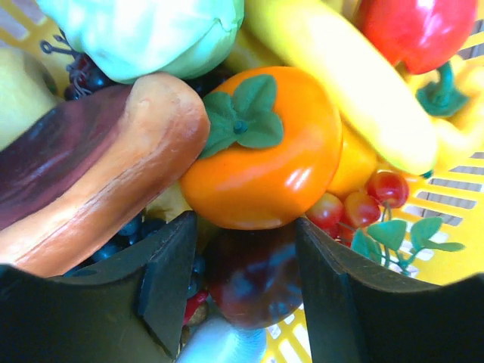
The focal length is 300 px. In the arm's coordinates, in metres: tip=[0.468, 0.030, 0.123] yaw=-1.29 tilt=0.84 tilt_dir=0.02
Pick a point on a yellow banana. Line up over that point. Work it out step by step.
Yellow banana: pixel (308, 34)
Spot straight below the gripper: (245, 220)
Offset right in the image ~ 0.028 m
Offset up in the image ~ 0.092 m
Image right, in the arm's axes = (cos(yaw), sin(yaw)) = (cos(-1.29), sin(-1.29)) = (0.277, -0.961)
Image up, in the arm's axes = (-sin(yaw), cos(yaw)) = (0.961, 0.277)
Move = offset right * image right + offset up * image up = 0.028 * (0.277, -0.961) + 0.092 * (0.961, 0.277) = (0.096, -0.001) m
Target = tip + move = (0.468, 0.030) + (0.096, -0.001) = (0.564, 0.029) m
Distance to move = sqrt(0.096**2 + (-0.001)**2) = 0.096 m
Lined up to begin with (within 0.02 m)? 0.096 >= 0.02, so no
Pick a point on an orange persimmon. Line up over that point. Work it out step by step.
Orange persimmon: pixel (261, 184)
Spot straight below the gripper: (245, 220)
Offset right in the image ~ 0.000 m
Offset up in the image ~ 0.020 m
Image right, in the arm's axes = (cos(yaw), sin(yaw)) = (cos(-1.29), sin(-1.29)) = (0.277, -0.961)
Image up, in the arm's axes = (-sin(yaw), cos(yaw)) = (0.961, 0.277)
Move = offset right * image right + offset up * image up = 0.000 * (0.277, -0.961) + 0.020 * (0.961, 0.277) = (0.019, 0.006) m
Target = tip + move = (0.468, 0.030) + (0.019, 0.006) = (0.487, 0.036) m
Distance to move = sqrt(0.019**2 + 0.006**2) = 0.01992 m
Lined up to begin with (within 0.02 m)? 0.01992 < 0.02, so yes
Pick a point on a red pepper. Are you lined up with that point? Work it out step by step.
Red pepper: pixel (419, 33)
Spot straight below the gripper: (245, 220)
Offset right in the image ~ 0.079 m
Offset up in the image ~ 0.094 m
Image right, in the arm's axes = (cos(yaw), sin(yaw)) = (cos(-1.29), sin(-1.29)) = (0.277, -0.961)
Image up, in the arm's axes = (-sin(yaw), cos(yaw)) = (0.961, 0.277)
Move = offset right * image right + offset up * image up = 0.079 * (0.277, -0.961) + 0.094 * (0.961, 0.277) = (0.112, -0.050) m
Target = tip + move = (0.468, 0.030) + (0.112, -0.050) = (0.580, -0.020) m
Distance to move = sqrt(0.112**2 + (-0.050)**2) = 0.123 m
Lined up (within 0.02 m)? 0.123 >= 0.02, so no
